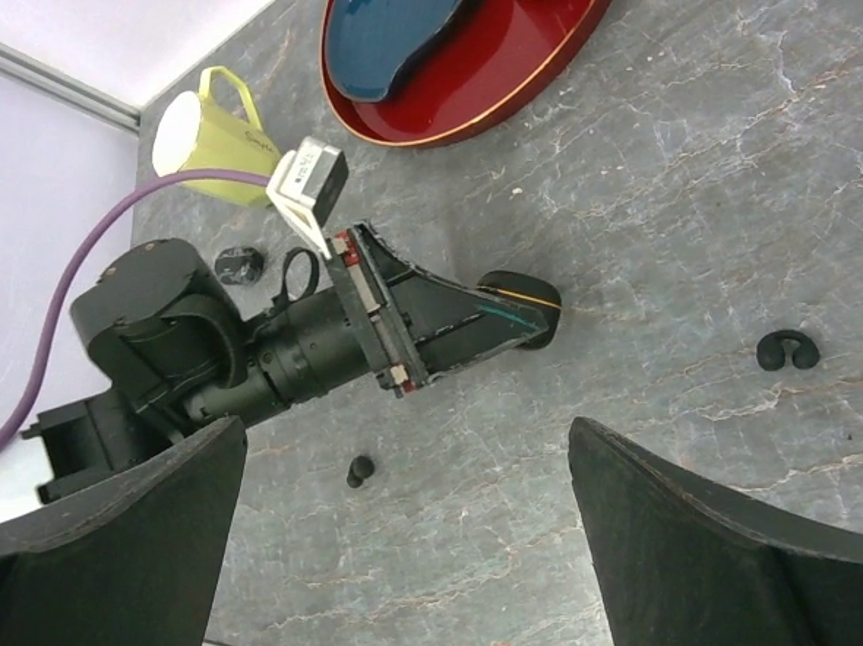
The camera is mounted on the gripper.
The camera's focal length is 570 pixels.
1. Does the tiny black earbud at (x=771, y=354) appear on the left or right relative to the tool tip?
right
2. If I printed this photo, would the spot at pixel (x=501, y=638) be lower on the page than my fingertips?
Yes
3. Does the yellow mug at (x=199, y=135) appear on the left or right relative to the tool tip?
left
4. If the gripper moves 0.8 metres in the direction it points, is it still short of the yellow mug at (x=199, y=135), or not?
No
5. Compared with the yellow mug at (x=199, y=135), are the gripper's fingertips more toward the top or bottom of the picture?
Bottom
